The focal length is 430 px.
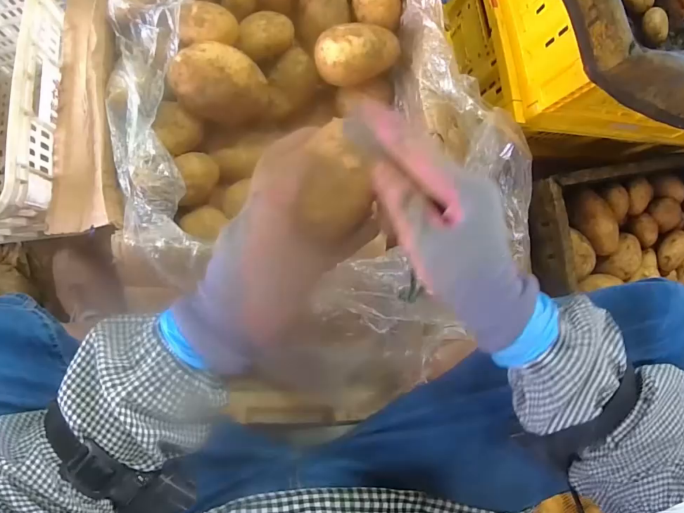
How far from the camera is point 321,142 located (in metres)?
0.271

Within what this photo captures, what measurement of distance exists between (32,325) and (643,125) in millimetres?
821

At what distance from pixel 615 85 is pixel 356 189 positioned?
0.336m

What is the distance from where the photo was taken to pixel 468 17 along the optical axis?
657 millimetres

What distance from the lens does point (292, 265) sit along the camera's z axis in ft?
0.853

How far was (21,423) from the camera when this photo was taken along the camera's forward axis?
22.6 centimetres

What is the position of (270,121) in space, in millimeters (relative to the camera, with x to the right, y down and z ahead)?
(-90, -173, 532)

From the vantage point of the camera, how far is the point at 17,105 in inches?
14.46

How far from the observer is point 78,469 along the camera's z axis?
20.5cm

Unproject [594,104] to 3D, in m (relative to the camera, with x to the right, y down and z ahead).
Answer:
(0.358, -0.202, 0.502)

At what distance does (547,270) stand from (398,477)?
1.080 ft

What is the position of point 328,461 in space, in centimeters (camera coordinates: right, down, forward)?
(-1.0, 22.3, 43.3)

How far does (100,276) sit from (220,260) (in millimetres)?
449

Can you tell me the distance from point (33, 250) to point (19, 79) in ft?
1.231

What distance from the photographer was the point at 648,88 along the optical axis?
35.7 centimetres

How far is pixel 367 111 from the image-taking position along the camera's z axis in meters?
0.257

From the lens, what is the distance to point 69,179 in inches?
17.73
